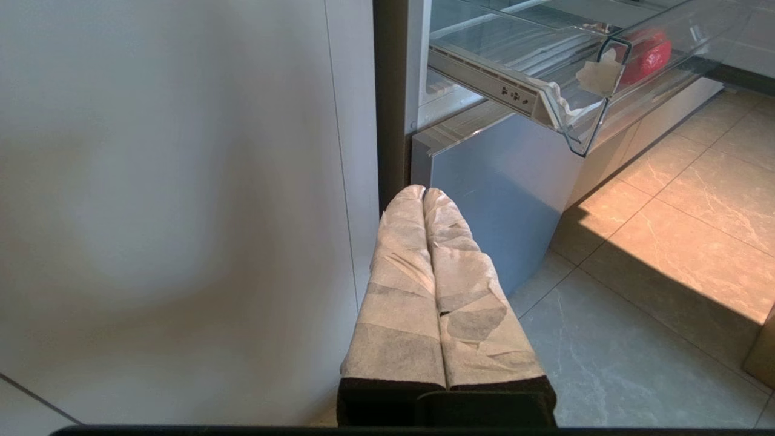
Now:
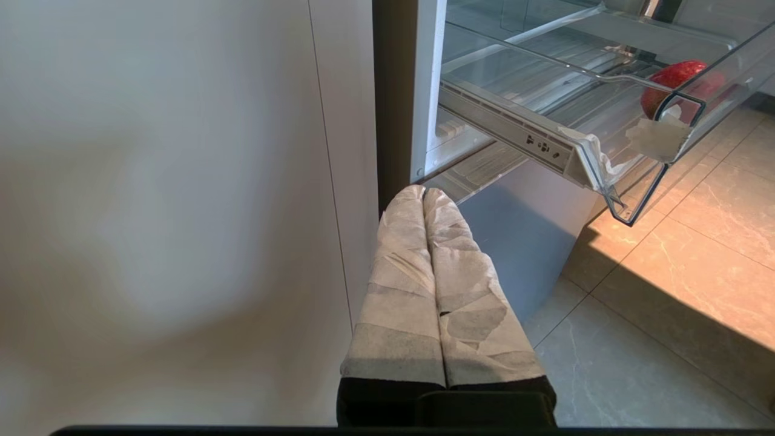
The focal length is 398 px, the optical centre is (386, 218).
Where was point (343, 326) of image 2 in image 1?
[346, 270]
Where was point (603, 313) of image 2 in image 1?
[590, 284]
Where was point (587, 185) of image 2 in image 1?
[550, 125]
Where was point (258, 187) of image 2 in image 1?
[278, 123]
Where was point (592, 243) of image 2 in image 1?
[581, 221]
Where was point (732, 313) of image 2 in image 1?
[711, 285]
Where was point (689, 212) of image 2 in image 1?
[676, 194]
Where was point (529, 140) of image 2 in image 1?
[504, 91]
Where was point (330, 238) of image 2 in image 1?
[336, 180]
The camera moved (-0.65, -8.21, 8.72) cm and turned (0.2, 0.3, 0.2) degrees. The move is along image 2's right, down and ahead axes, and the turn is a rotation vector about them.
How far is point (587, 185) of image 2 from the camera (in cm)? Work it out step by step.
Match in image 1: (550, 125)
Lens distortion: small
Without the rotation = (550, 125) rotated by (-0.2, -0.3, -0.2) degrees = (547, 126)
Shift in y = 126 − 185 = -59 px
Pixels from centre = 126 − 218 = -92 px
Depth = (focal length × move down − pixels from centre × move ahead) ÷ shift = (398 × (-8.21) − (-92) × 8.72) ÷ (-59) = (-3267.58 − (-802.24)) ÷ (-59) = -2465.34 ÷ (-59) = 41.8 cm
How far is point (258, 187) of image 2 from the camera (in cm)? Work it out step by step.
Match in image 1: (278, 123)
Lens distortion: small
Without the rotation = (278, 123) rotated by (-0.2, -0.3, -0.2) degrees = (276, 125)
Shift in y = 125 − 187 = -62 px
Pixels from centre = 125 − 218 = -93 px
Depth = (focal length × move down − pixels from centre × move ahead) ÷ shift = (398 × (-8.21) − (-93) × 8.72) ÷ (-62) = (-3267.58 − (-810.96)) ÷ (-62) = -2456.62 ÷ (-62) = 39.6 cm
